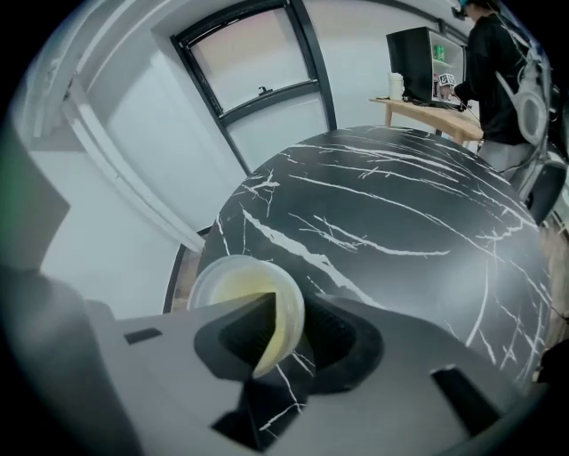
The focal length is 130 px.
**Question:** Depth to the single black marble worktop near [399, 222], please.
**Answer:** 16.1 cm

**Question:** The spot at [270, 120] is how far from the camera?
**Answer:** 97.9 cm

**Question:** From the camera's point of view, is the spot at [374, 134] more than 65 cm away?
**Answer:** No

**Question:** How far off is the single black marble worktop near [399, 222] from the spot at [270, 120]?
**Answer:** 126.4 cm

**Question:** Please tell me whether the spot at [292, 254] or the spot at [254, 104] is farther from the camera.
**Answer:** The spot at [254, 104]

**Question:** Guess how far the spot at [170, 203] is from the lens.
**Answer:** 106.0 cm

